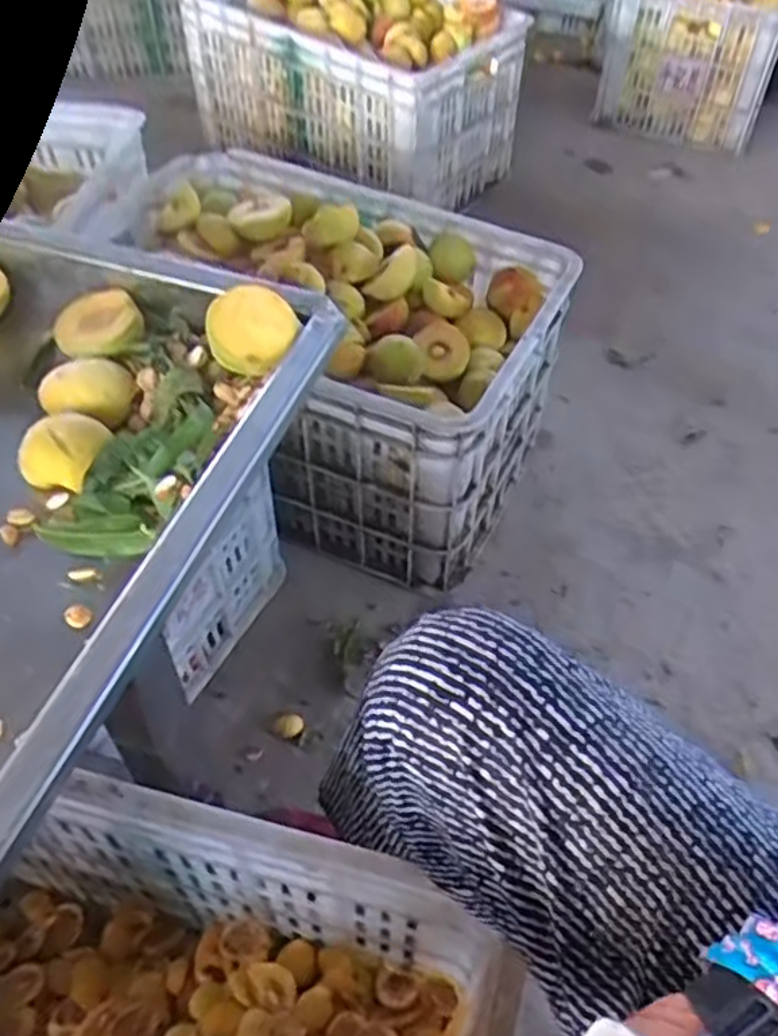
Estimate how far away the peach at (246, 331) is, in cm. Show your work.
Edge pixels: (204, 327), (300, 327)
Real span ≈ 6.3 cm
Span in pixels = 300 - 204 = 96 px
Focal length ≈ 810 px
Distance from the camera = focal length × real span / span in pixels = 810 × 6.3 / 96 = 53.2 cm
